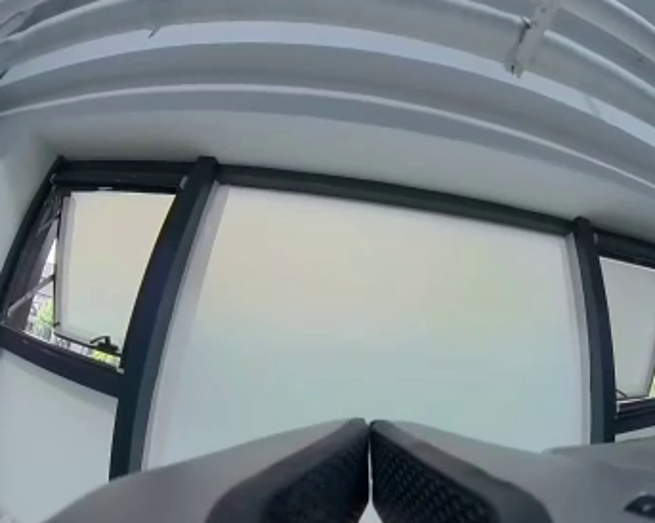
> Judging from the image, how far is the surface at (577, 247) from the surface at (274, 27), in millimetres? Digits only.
1402
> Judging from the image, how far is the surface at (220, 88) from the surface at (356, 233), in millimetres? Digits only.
706
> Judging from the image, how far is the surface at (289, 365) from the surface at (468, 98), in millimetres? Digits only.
1080
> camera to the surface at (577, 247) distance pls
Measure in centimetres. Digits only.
94.6
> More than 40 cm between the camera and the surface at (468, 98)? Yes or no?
yes
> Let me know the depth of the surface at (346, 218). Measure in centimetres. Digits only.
106.5
